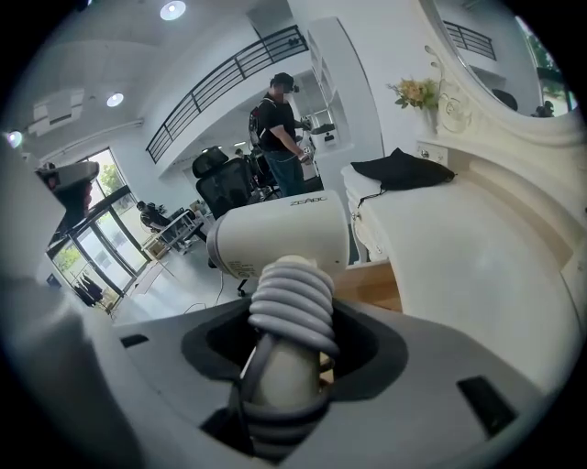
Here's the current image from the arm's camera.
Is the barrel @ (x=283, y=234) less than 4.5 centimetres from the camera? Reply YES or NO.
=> NO.
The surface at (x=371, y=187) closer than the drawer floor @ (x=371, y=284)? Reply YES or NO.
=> NO.
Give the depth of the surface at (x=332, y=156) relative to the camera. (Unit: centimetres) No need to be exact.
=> 103 centimetres.
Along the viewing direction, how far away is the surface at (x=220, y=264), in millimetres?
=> 109 millimetres.
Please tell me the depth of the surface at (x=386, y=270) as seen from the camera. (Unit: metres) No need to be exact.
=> 0.22 metres.
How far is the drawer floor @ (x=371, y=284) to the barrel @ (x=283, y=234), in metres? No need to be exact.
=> 0.26 metres.
